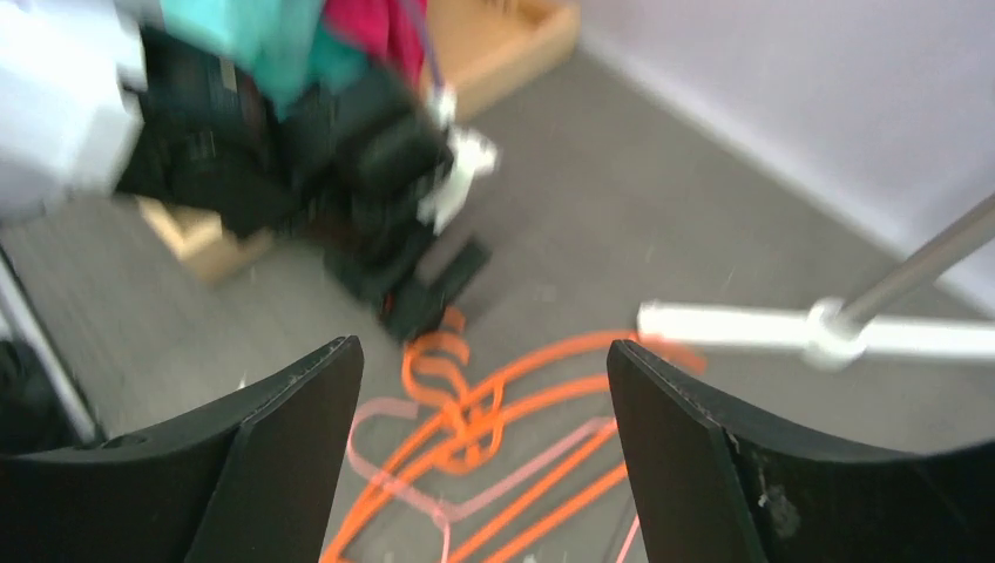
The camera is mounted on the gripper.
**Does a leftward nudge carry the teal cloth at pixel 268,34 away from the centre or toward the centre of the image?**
Away from the centre

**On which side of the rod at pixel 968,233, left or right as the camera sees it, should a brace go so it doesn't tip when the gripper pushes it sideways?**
Right

